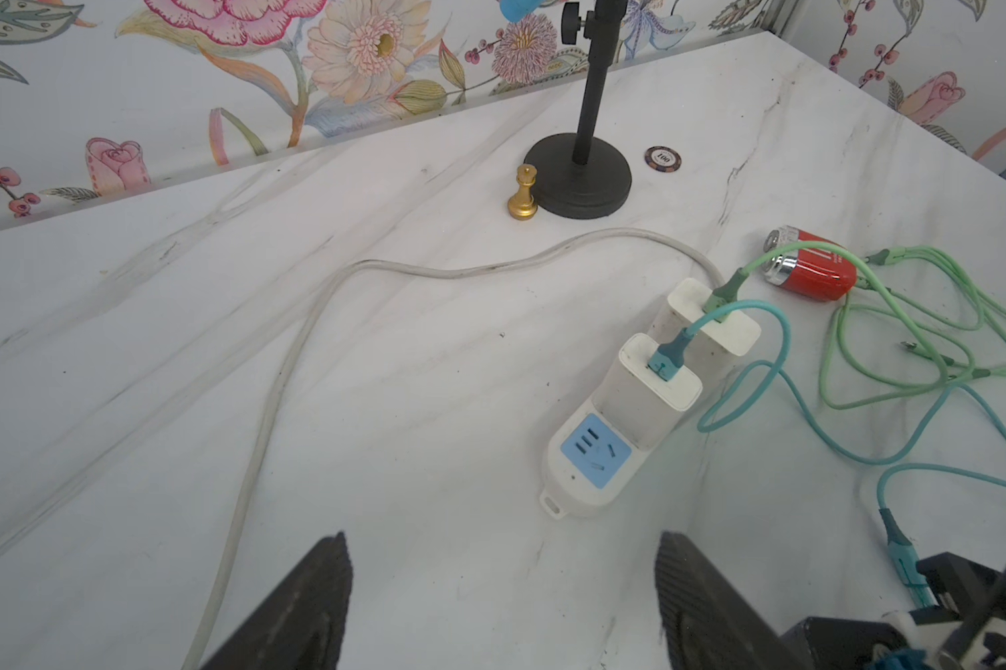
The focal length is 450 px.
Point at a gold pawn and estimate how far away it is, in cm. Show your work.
Pixel: (523, 207)
Edge pixels: (520, 165), (522, 220)
Span in the image = sqrt((522 - 520)**2 + (220 - 165)**2) = 55 px
Real span ~ 4.8 cm
Depth = focal length * real span / span in the image = 450 * 4.8 / 55 = 39.3 cm
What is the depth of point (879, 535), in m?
0.29
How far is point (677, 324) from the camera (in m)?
0.28
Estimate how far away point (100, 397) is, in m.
0.31
